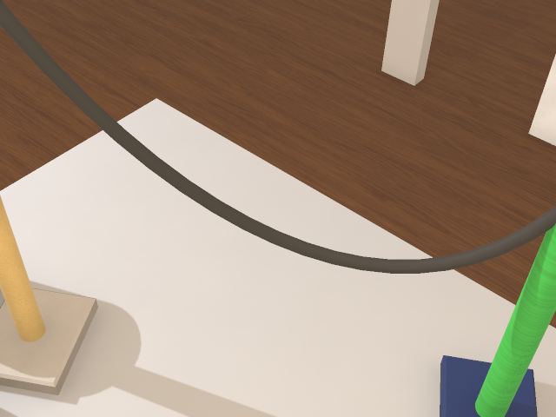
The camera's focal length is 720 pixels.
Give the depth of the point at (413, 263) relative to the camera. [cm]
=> 40.4 cm.
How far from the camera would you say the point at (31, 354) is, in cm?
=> 51.4 cm.
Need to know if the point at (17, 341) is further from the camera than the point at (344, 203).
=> No.
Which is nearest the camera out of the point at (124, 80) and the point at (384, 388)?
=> The point at (384, 388).
